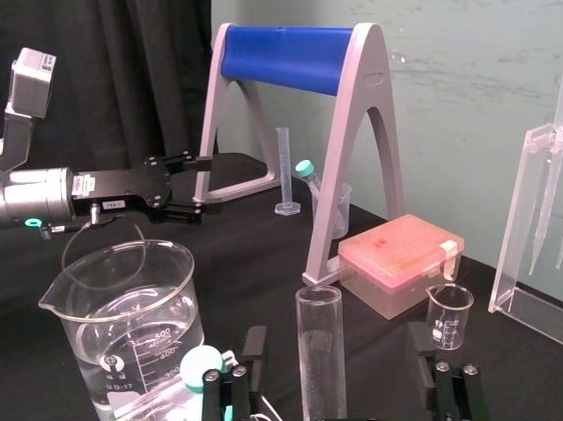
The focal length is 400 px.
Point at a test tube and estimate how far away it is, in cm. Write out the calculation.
Pixel: (287, 208)
Edges: (287, 127), (287, 215)
Apparent size = 215 - 127 = 88 px
Actual size ≈ 13.6 cm
Depth = focal length · actual size / apparent size = 400 · 13.6 / 88 = 61.8 cm
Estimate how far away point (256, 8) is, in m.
1.156
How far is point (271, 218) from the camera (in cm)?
60.3
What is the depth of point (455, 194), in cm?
79.7
